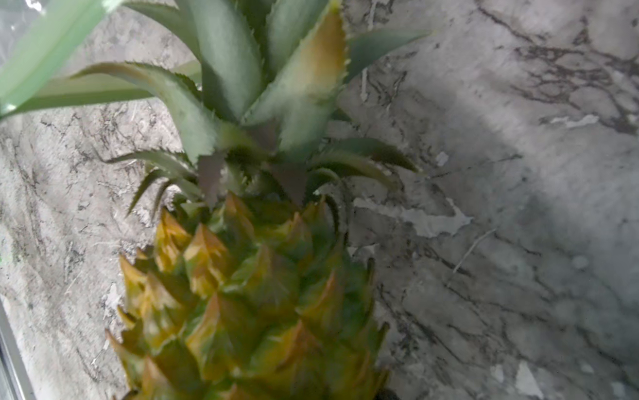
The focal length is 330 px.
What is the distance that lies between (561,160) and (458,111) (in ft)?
0.134

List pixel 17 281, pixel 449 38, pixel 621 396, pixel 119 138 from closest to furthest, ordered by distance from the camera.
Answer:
pixel 621 396
pixel 449 38
pixel 119 138
pixel 17 281

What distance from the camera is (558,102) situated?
149mm

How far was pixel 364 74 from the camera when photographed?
172 millimetres

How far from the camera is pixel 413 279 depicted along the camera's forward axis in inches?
6.11

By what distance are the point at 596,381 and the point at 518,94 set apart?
0.344 feet

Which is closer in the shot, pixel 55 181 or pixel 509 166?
pixel 509 166

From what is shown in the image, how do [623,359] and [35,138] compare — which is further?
[35,138]

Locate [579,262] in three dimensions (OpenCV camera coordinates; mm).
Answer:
(95, 23, 141)

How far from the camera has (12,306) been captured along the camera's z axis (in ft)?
0.793

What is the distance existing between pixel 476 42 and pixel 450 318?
0.111 metres

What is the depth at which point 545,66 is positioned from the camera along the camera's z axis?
0.496 feet

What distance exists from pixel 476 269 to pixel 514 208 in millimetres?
27

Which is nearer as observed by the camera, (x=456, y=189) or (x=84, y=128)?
(x=456, y=189)

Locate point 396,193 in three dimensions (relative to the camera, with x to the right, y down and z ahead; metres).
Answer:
(0.034, -0.002, 0.161)

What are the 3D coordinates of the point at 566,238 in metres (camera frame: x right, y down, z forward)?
(0.091, 0.015, 0.142)

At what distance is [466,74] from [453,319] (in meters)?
0.098

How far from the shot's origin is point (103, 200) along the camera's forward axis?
219 mm

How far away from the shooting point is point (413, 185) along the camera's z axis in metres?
0.160

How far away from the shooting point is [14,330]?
0.779 feet

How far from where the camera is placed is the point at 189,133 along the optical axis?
92mm

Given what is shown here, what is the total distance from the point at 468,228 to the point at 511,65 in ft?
0.211

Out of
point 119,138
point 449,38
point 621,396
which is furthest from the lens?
point 119,138
